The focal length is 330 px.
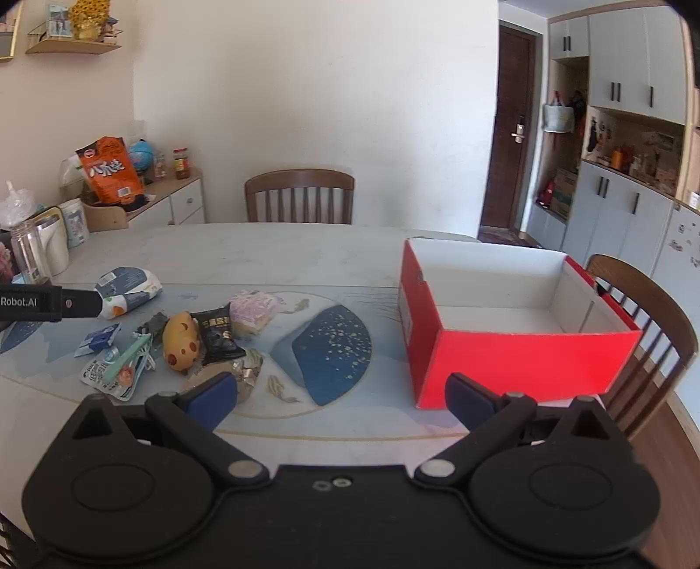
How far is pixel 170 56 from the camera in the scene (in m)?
1.00

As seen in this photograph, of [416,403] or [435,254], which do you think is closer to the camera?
[416,403]

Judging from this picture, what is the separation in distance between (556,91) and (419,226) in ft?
7.65

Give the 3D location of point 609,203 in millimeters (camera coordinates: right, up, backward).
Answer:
(1849, 664, -1625)

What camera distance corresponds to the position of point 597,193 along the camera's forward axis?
68.60 inches

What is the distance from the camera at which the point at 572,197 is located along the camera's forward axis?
6.758 feet

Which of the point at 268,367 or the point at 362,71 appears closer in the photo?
the point at 268,367

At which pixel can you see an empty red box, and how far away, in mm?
(512,324), 459 mm

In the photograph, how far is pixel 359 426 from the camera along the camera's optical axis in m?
0.31

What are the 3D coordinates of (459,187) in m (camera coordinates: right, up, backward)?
(0.522, 0.505, -1.343)

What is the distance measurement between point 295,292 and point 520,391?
0.36 m

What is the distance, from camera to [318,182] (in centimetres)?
128.0

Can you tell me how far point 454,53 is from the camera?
1.02 metres

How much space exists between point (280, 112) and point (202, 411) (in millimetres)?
1377

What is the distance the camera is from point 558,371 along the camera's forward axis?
0.29m

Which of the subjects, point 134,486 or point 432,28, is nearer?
point 134,486

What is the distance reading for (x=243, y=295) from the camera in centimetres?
44.5

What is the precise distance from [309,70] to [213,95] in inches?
16.65
